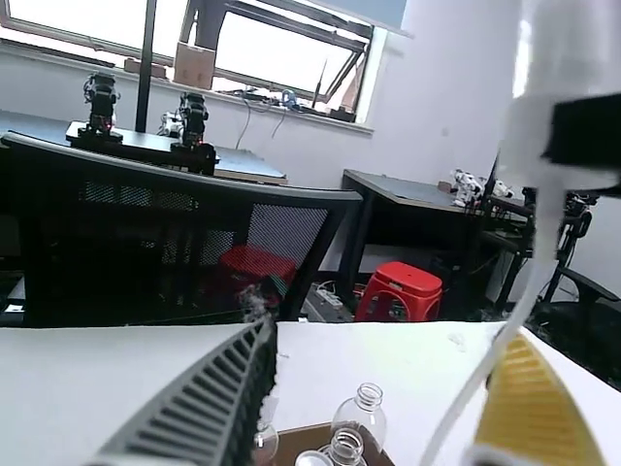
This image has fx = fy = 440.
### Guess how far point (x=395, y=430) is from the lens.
45 centimeters

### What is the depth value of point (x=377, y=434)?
32 centimeters

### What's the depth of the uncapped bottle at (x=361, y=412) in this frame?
32 centimeters

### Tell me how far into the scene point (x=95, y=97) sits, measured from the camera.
102 centimeters

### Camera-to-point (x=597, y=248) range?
231 centimeters

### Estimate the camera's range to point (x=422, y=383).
55 centimeters

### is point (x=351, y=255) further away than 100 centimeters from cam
yes

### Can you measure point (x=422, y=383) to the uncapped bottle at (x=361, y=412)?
25 centimeters

